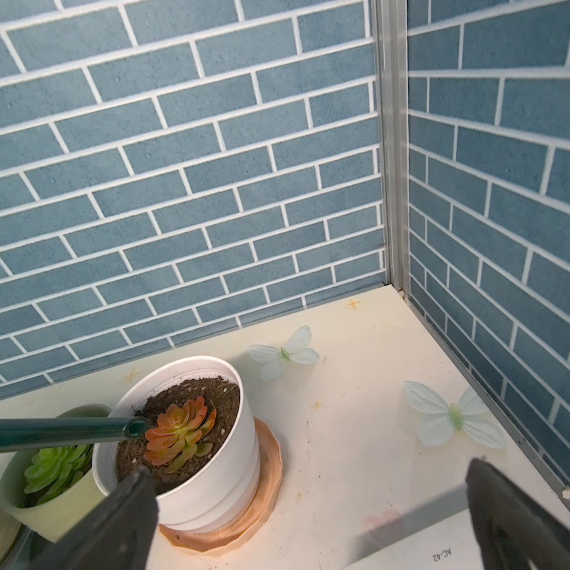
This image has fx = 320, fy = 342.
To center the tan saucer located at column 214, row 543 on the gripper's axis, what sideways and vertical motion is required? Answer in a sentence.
To line the gripper up with the tan saucer located at column 214, row 543, it should move 8.6 cm left and 24.2 cm down.
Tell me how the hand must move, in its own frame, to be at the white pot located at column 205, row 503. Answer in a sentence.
In gripper coordinates, the offset from the fingertips to the white pot located at column 205, row 503 is 8.0 cm left, 16.5 cm down and 9.7 cm forward.
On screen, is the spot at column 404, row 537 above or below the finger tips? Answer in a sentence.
The spot at column 404, row 537 appears below the finger tips in the picture.
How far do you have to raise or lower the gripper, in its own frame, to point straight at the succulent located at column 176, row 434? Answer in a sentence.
The up/down move of the end effector in its own frame that lines it up with the succulent located at column 176, row 434 is 13.9 cm down.
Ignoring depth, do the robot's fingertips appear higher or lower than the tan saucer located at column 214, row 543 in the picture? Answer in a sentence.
The robot's fingertips are higher in the picture.
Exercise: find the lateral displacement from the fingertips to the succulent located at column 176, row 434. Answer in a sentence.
Measured sideways from the fingers, the position of the succulent located at column 176, row 434 is 11.3 cm left.
